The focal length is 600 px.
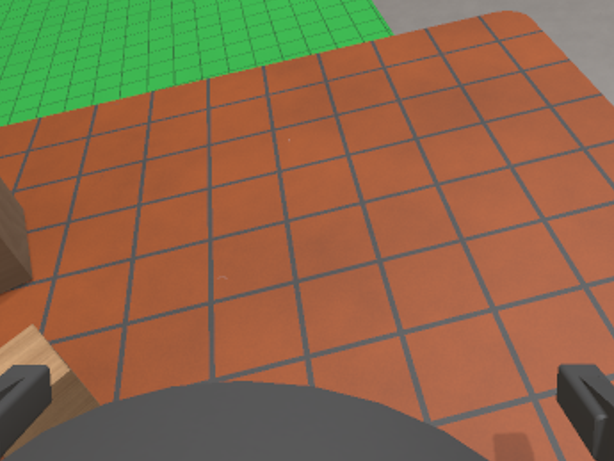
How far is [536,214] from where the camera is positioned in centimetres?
21.5

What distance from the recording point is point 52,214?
0.889ft

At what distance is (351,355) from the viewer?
0.19 m

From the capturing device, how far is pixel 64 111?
33.2cm

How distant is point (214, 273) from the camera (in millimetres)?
229

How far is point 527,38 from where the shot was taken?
293 mm

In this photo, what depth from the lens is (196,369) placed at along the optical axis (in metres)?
0.20

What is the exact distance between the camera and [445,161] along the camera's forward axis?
0.800 feet
